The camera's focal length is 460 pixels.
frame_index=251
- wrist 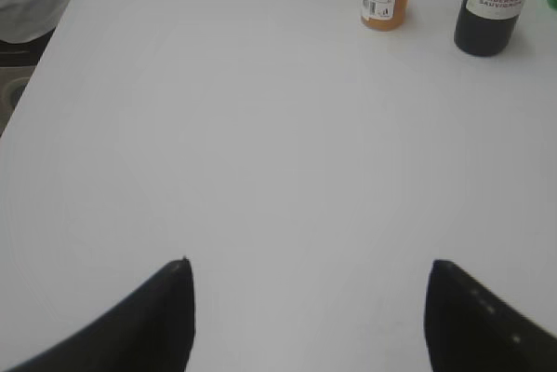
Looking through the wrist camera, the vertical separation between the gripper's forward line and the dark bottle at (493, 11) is 6.1 centimetres up.
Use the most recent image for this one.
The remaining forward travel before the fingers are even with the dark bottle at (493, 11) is 35.6 centimetres.
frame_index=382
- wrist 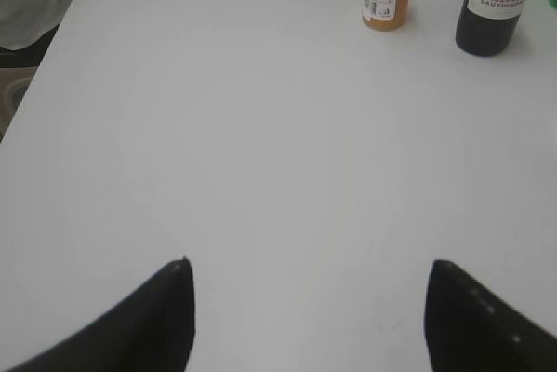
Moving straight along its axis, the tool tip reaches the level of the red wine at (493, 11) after 35.7 centimetres.
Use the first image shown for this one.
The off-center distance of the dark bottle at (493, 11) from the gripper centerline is 17.7 centimetres to the right.
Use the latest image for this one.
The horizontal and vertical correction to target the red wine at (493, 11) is 17.7 centimetres to the right and 6.1 centimetres up.
